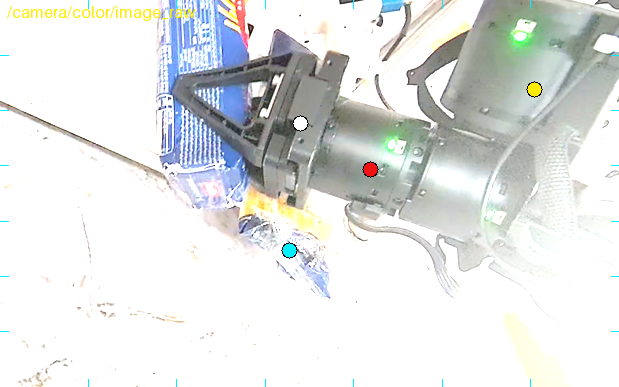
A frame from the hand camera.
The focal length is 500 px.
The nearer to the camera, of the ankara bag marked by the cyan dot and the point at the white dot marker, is the point at the white dot marker.
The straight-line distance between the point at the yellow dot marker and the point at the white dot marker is 10.8 cm.
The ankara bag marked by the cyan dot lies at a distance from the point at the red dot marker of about 10.7 cm.
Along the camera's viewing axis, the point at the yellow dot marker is 28.7 cm out.
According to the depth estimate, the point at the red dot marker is 31.3 cm from the camera.
